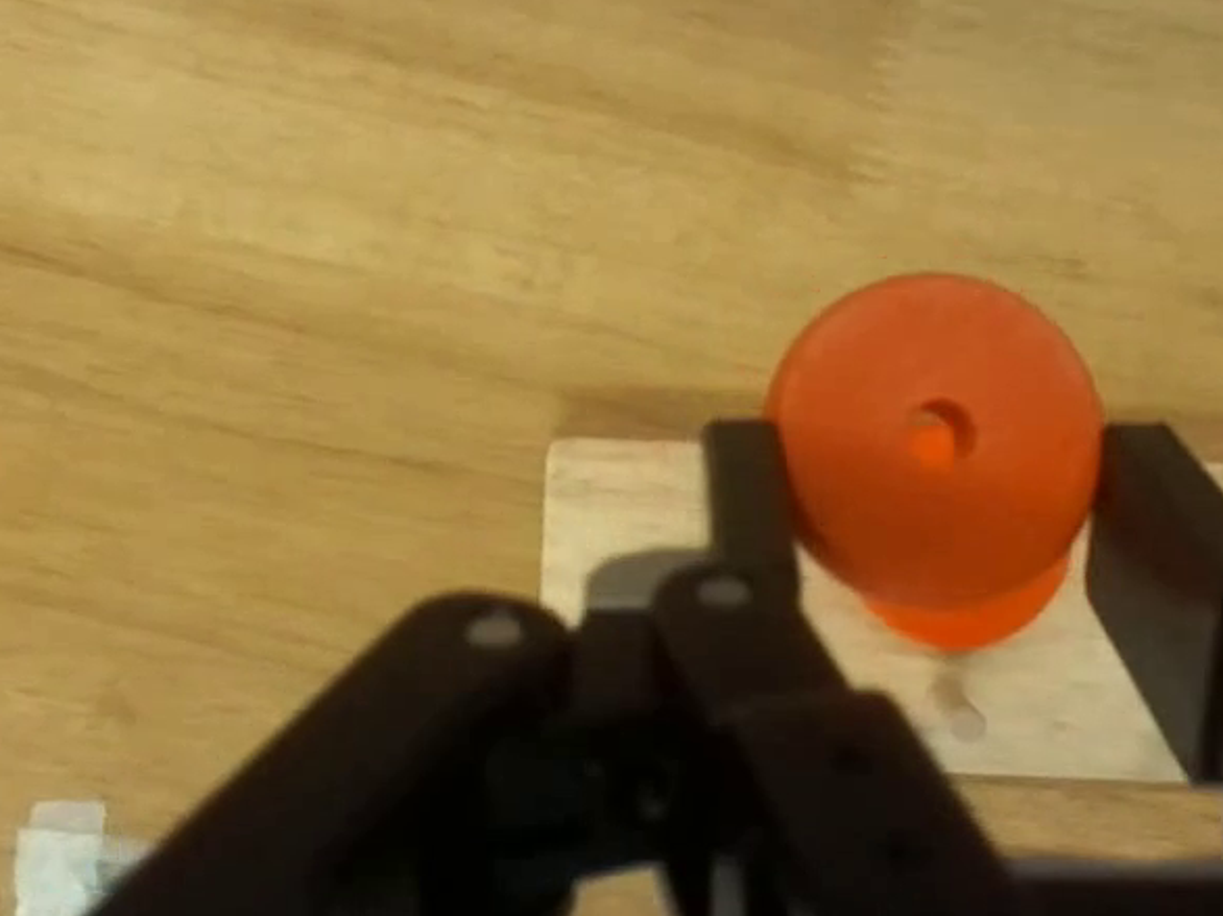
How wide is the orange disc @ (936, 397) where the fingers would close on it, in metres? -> Approximately 0.038 metres.
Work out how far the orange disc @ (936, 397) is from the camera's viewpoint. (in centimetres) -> Approximately 17.0 centimetres.
